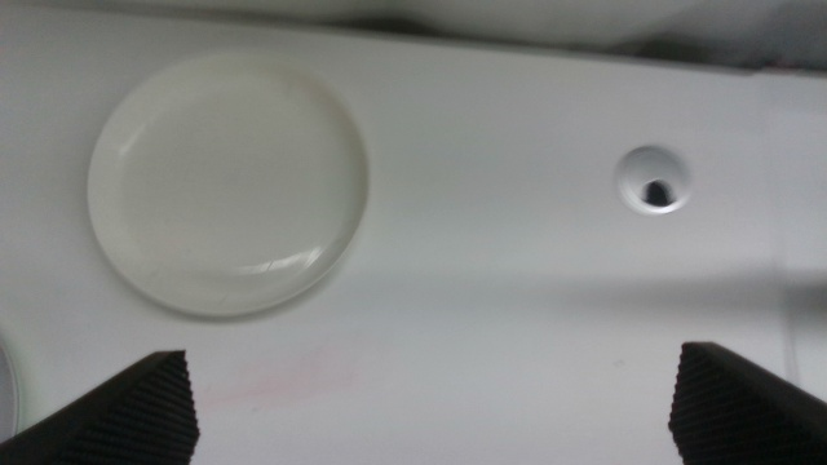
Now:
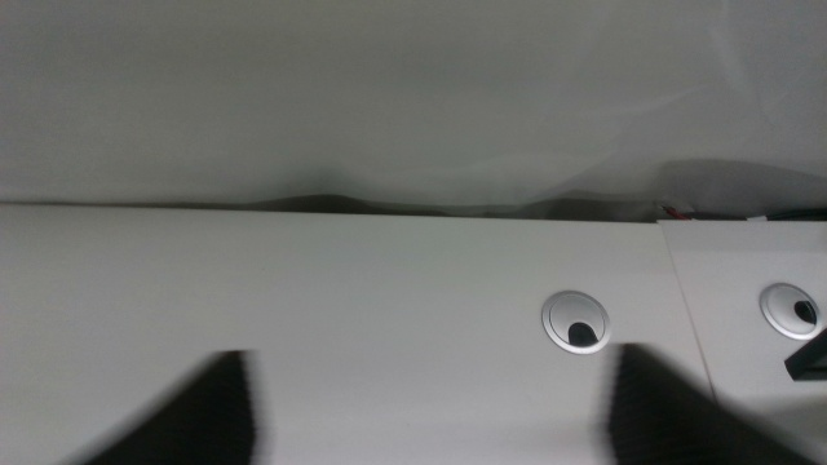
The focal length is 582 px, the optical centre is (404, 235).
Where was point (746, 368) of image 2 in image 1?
[819, 242]
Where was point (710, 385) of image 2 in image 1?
[780, 255]
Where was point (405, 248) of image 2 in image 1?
[481, 84]
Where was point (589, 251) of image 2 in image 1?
[680, 103]
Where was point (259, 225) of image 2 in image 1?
[325, 44]
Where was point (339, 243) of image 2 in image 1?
[411, 72]
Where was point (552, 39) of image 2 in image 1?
out of view
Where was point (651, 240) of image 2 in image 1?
[749, 98]
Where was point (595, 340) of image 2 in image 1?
[673, 199]
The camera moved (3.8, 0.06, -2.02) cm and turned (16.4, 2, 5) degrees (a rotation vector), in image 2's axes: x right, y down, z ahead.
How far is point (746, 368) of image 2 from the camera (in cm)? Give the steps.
Match in image 1: (819, 242)
Lens distortion: small
Without the rotation = (819, 242) rotated by (-16.4, -2, -5) degrees = (810, 375)
Parallax in x = 810 - 746 = 64 px
Pixels from centre = 810 - 404 = 406 px
Depth = (focal length * move right - pixels from centre * move ahead) / parallax = (582 * 3.8 - 406 * (-2.02)) / 64 = (2211.6 - (-820.12)) / 64 = 3031.72 / 64 = 47.4 cm
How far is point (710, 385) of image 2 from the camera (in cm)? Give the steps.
Match in image 1: (780, 255)
Lens distortion: small
Without the rotation = (780, 255) rotated by (-16.4, -2, -5) degrees = (775, 392)
Parallax in x = 775 - 710 = 65 px
Pixels from centre = 775 - 404 = 371 px
Depth = (focal length * move right - pixels from centre * move ahead) / parallax = (582 * 3.8 - 371 * (-2.02)) / 65 = (2211.6 - (-749.42)) / 65 = 2961.02 / 65 = 45.6 cm
